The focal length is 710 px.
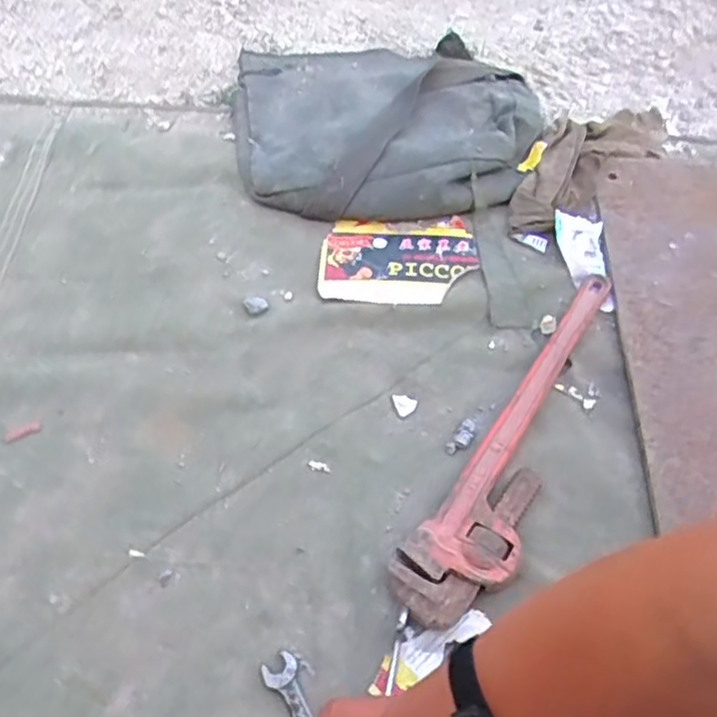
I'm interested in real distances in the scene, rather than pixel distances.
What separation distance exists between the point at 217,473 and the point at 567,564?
0.317 metres

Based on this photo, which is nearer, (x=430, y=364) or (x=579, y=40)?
(x=430, y=364)

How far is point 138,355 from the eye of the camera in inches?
27.01

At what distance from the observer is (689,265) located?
2.384ft

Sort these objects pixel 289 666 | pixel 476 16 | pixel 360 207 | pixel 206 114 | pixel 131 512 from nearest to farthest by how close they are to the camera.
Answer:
pixel 289 666
pixel 131 512
pixel 360 207
pixel 206 114
pixel 476 16

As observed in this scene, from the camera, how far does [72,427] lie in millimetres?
644

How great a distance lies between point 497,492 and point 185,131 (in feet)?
1.845

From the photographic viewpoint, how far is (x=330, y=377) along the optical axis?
0.691 m

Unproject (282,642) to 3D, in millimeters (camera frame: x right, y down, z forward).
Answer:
(-61, 226, 562)

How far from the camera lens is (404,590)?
577 mm

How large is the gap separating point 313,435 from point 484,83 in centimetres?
48.5

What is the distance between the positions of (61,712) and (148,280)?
0.401 meters

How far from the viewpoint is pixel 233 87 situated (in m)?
0.888

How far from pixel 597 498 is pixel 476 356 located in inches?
6.75

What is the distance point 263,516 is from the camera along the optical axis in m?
0.612

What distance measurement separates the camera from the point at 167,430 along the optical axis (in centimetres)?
65.3

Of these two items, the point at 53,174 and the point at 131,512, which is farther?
the point at 53,174

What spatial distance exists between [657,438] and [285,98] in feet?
1.878

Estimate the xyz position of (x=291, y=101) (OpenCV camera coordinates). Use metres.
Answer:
(-0.082, -0.311, 0.856)

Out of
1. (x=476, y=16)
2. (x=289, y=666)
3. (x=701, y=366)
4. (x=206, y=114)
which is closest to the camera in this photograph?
(x=289, y=666)

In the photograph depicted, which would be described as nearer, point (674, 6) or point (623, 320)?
point (623, 320)

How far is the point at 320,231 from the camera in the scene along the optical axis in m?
0.771

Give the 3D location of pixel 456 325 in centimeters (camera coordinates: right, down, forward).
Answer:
(9.8, -3.3, 70.3)
